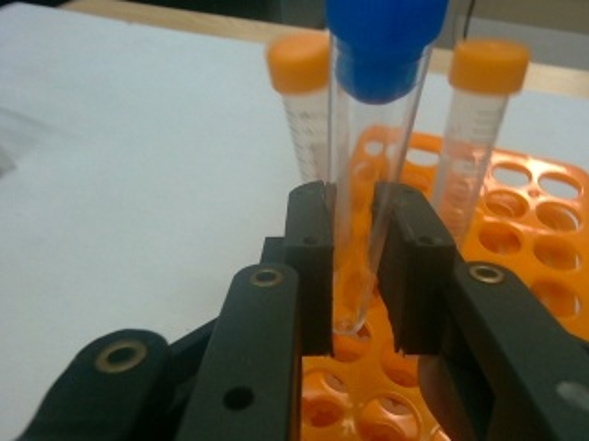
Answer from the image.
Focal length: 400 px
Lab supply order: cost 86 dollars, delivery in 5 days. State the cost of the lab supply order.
86 dollars
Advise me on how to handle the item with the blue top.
Grip it gently and keep it upright
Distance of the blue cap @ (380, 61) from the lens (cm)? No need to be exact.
4
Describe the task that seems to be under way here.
A gripper is placing a tube into a rack or lifting it out.
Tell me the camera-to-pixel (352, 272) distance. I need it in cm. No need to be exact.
9
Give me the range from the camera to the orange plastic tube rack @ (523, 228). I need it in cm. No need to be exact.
17
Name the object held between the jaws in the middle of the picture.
A clear test tube
